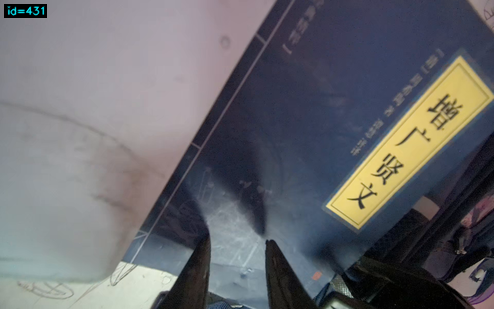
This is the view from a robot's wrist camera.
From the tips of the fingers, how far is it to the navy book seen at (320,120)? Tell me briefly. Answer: 7.6 centimeters away.
